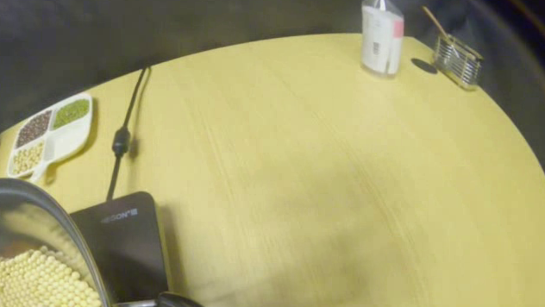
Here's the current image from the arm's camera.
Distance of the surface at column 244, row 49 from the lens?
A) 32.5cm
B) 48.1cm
B)

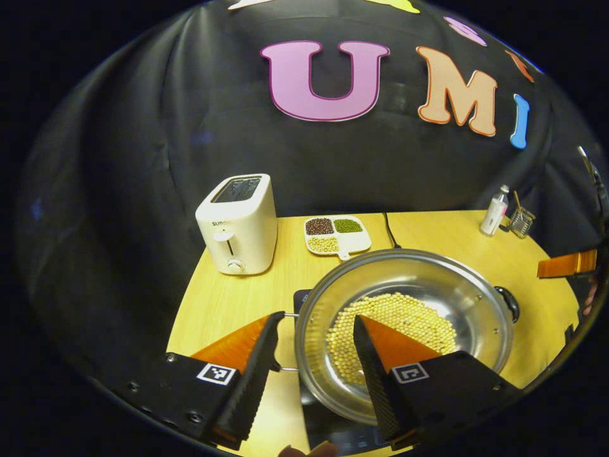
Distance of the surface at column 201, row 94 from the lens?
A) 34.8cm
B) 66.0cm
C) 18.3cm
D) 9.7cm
A)

